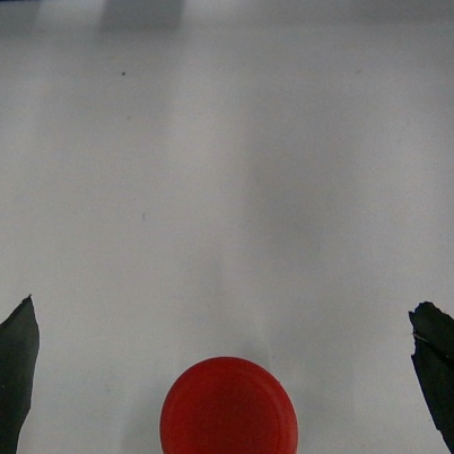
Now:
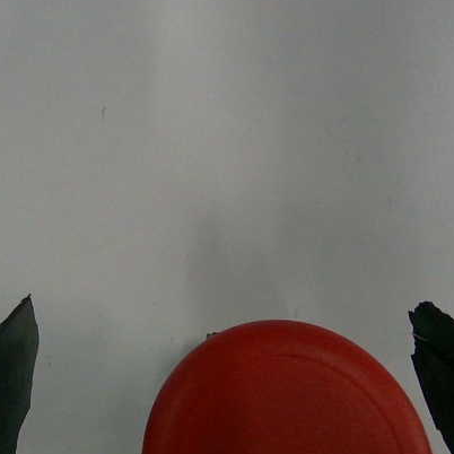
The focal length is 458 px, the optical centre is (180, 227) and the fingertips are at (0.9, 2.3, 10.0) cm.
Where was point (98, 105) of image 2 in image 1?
[140, 212]
